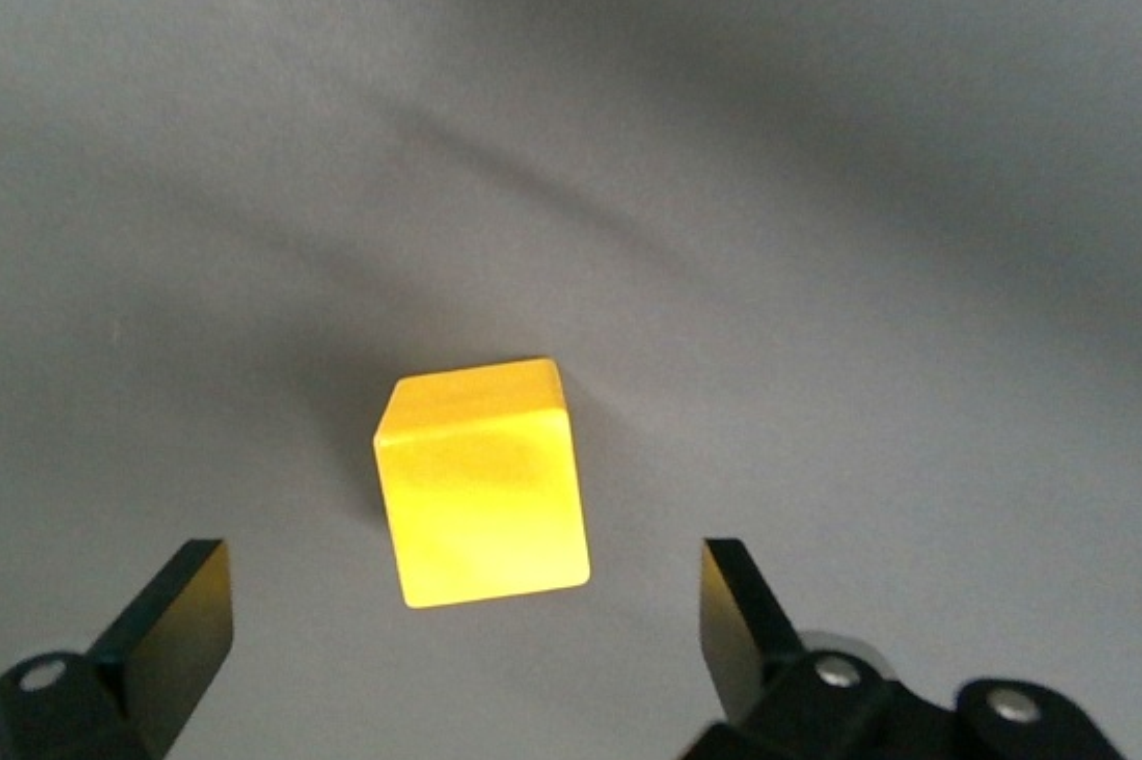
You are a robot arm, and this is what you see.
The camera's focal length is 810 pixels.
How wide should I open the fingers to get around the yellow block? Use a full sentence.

The yellow block is roughly 50mm across.

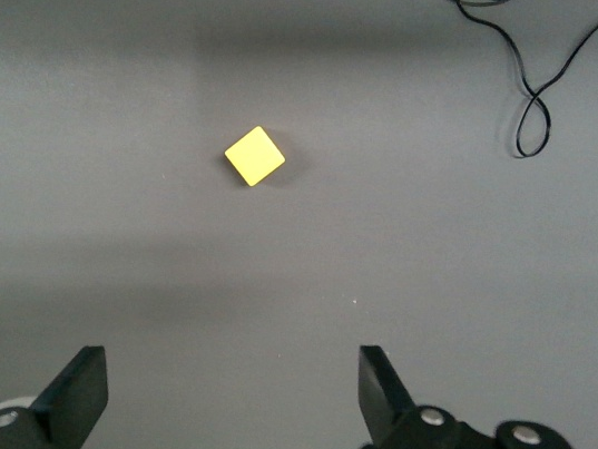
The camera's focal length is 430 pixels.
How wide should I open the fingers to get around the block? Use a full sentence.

The block is roughly 54mm across.

